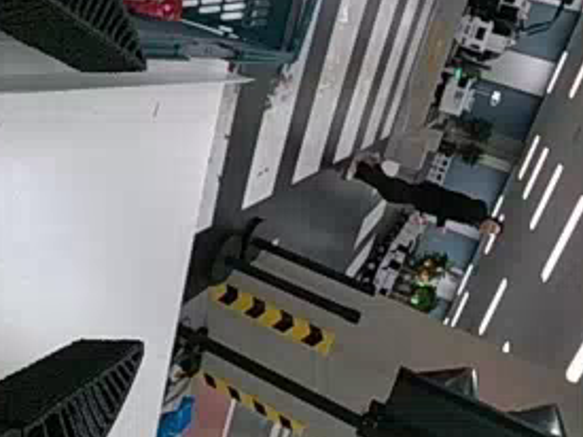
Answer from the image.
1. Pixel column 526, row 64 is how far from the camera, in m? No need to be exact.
13.57 metres.
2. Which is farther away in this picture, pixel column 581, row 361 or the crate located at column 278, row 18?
Pixel column 581, row 361.
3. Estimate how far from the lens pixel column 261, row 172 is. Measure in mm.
2871 millimetres.
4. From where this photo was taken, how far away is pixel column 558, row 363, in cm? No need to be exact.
444 centimetres.
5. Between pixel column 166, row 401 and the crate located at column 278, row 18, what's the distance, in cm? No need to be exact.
273 centimetres.
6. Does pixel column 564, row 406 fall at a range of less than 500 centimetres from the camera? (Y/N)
Y.
